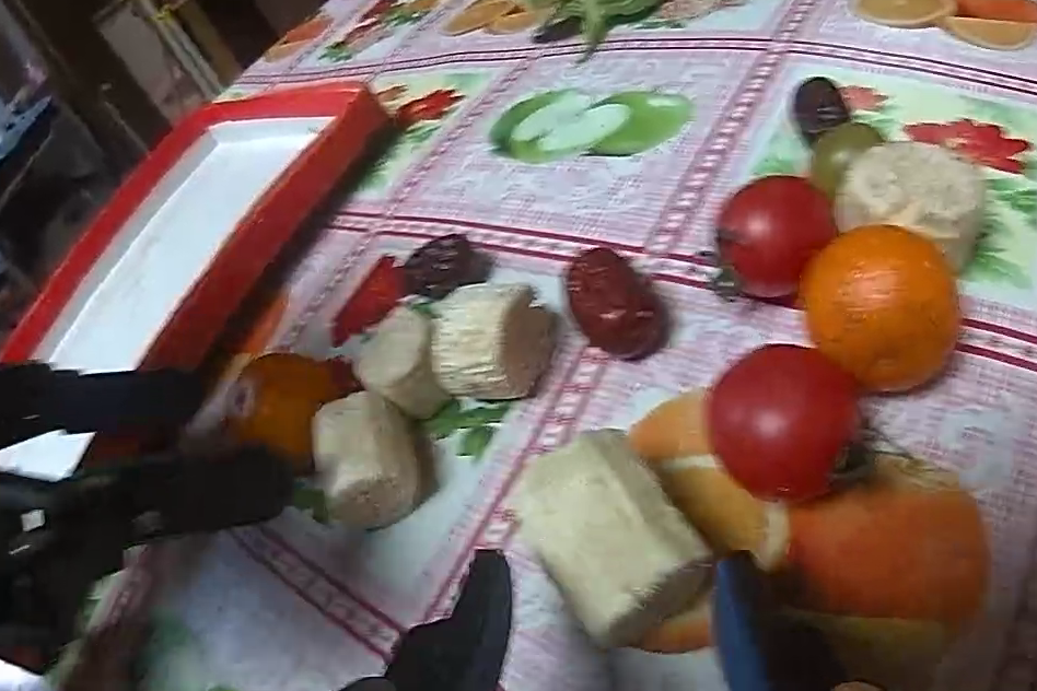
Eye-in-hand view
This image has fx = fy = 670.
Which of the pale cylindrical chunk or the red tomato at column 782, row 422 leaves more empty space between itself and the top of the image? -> The pale cylindrical chunk.
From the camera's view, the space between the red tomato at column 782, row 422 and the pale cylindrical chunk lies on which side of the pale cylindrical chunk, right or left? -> Right.
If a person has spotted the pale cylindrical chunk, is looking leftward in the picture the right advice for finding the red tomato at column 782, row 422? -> No.
